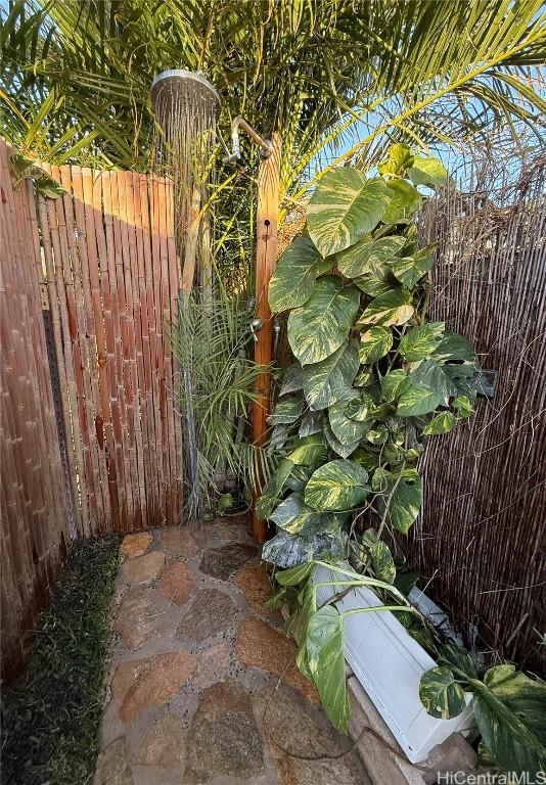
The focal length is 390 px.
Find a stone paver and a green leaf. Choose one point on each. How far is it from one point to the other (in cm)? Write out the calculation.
Stone paver: pixel (224, 735), depth ≈ 114.8 cm
Green leaf: pixel (329, 664), depth ≈ 100.0 cm
Difference in the image plane ≈ 42.2 cm
Depth difference = 114.8 − 100.0 = 14.8 cm
Total distance = √(difference in the image plane² + depth difference²) = √(42.2² + 14.8²) = 44.7 cm
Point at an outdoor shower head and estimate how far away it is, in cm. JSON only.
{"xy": [183, 96], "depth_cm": 133.2}
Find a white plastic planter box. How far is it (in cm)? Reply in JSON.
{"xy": [393, 667], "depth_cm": 105.8}
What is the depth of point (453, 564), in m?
1.218
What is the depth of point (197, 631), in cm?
145.3
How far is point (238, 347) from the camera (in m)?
1.812
